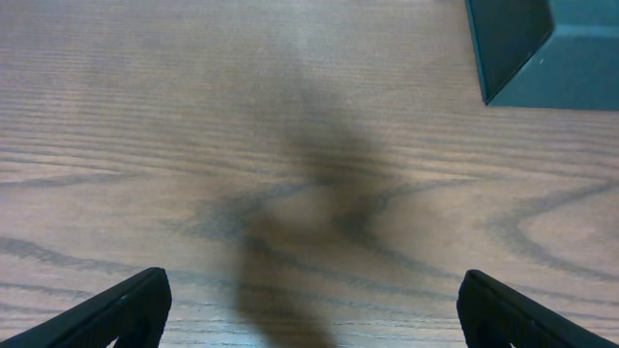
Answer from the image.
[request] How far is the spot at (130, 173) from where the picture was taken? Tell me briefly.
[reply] I'd estimate 23.3 cm.
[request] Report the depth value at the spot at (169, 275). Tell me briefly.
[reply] 20.9 cm.
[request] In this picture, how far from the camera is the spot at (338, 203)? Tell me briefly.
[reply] I'd say 22.7 cm.
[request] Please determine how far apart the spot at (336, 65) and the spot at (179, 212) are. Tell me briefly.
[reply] I get 17.3 cm.
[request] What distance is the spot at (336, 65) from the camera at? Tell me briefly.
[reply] The depth is 27.0 cm.
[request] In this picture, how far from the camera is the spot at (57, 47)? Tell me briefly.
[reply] 27.2 cm.
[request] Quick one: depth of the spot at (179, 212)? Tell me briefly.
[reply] About 22.4 cm from the camera.
